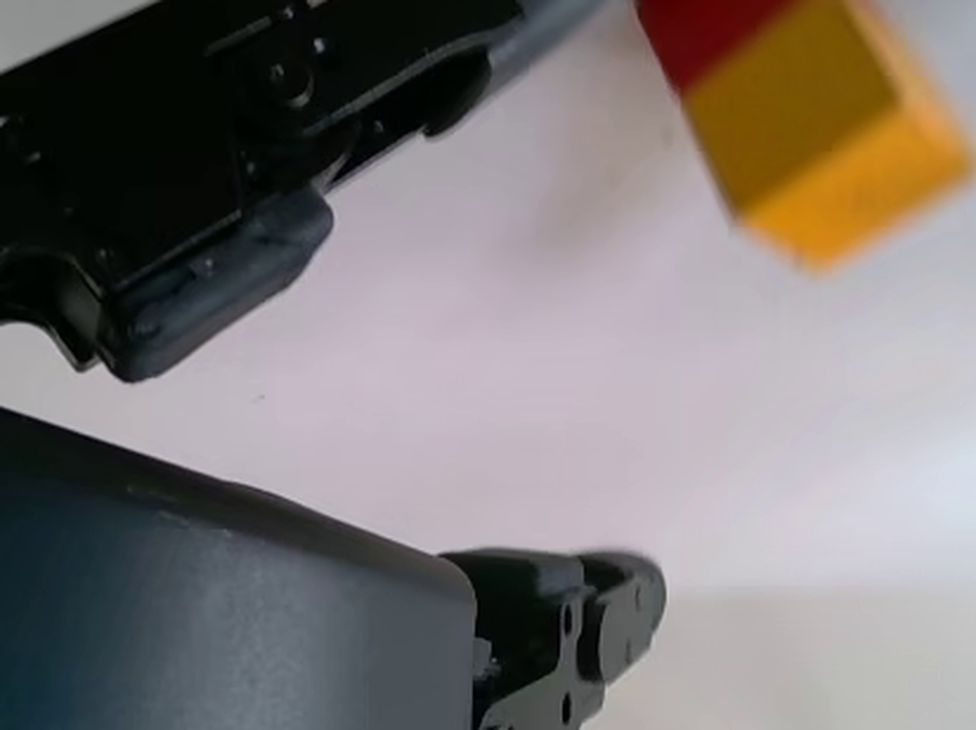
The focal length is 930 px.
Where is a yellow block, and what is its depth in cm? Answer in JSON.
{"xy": [828, 133], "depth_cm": 21.7}
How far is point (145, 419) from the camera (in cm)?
45.3
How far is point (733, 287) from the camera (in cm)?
42.5
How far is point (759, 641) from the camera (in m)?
0.81
